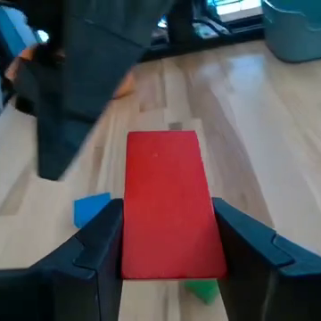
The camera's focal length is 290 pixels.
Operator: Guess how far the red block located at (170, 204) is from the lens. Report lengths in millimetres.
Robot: Roughly 98 millimetres
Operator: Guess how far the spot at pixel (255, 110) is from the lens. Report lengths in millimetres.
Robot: Roughly 389 millimetres
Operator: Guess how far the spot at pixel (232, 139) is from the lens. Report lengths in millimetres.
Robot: Roughly 355 millimetres
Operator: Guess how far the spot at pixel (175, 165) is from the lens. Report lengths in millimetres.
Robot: Roughly 110 millimetres
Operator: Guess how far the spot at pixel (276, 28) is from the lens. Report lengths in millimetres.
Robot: Roughly 450 millimetres
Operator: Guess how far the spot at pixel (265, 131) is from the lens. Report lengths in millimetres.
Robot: Roughly 355 millimetres
